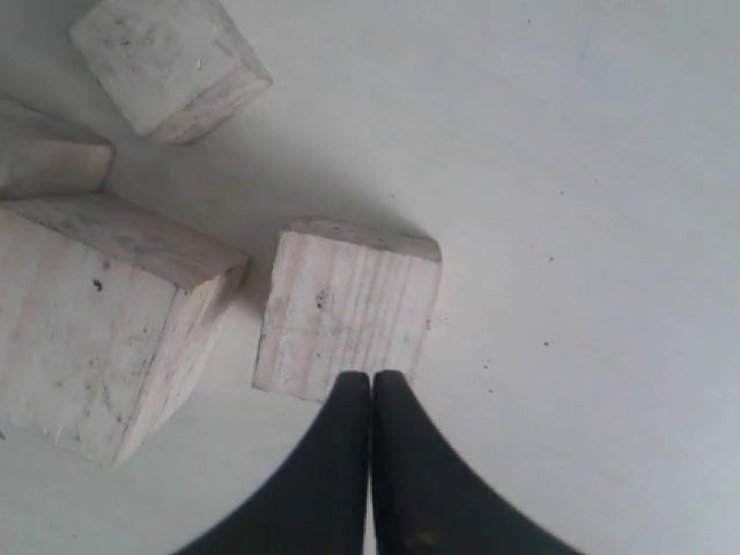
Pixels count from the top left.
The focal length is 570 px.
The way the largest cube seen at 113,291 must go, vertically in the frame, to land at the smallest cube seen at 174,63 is up.
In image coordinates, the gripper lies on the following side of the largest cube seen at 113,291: right.
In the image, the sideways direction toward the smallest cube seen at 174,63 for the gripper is left.
